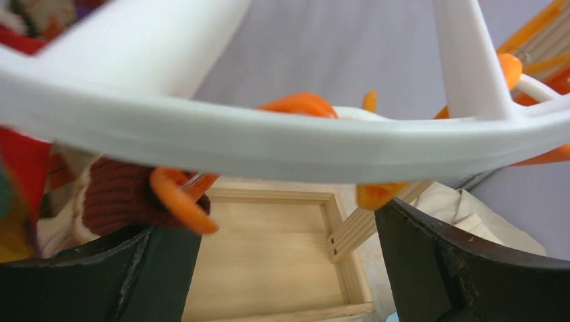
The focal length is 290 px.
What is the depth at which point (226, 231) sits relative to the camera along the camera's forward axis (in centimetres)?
50.8

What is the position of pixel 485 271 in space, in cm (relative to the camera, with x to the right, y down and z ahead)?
(4.4, 2.5, 6.4)

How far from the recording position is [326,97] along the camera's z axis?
55.9 cm

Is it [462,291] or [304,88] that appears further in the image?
[304,88]

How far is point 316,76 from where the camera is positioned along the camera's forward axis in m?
0.522

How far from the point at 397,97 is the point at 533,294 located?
1.822 feet

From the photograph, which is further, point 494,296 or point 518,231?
point 518,231

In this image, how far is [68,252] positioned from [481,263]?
0.338 ft

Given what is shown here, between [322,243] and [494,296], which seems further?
[322,243]

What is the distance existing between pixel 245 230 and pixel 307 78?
0.970 ft

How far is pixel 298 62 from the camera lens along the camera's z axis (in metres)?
0.496

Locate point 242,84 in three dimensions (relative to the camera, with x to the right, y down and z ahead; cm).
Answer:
(-8.4, -13.7, 52.0)

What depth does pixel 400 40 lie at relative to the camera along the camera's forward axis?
473 mm

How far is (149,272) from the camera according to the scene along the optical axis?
0.297 feet

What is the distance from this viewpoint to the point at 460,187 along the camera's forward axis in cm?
80.6

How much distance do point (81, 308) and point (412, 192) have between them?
361mm

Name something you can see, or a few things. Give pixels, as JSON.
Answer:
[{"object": "dark red ribbed sock", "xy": [119, 196]}, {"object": "orange peg", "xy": [176, 198]}, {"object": "ring", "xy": [269, 142]}]

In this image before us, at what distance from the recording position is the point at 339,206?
22.55 inches
